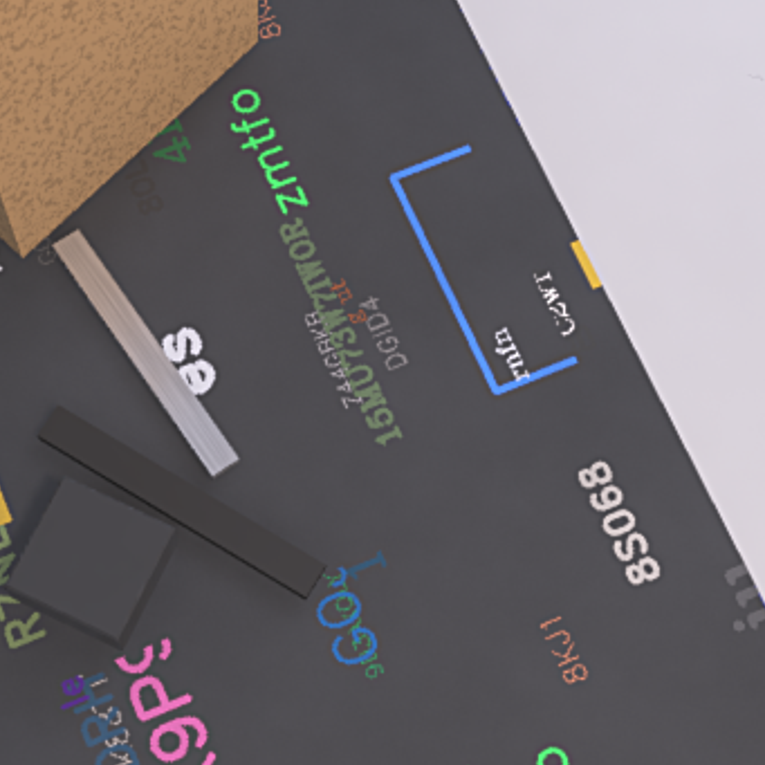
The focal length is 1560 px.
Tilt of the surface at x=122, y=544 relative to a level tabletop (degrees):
0
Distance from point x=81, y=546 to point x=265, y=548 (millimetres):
53
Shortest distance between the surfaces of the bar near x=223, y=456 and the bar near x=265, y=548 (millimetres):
6
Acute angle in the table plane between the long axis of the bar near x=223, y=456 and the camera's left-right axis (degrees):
55
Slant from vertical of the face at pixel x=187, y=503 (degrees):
90
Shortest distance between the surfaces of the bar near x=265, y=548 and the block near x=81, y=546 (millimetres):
5
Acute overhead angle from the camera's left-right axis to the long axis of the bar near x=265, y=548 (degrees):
30
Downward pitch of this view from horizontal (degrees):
70
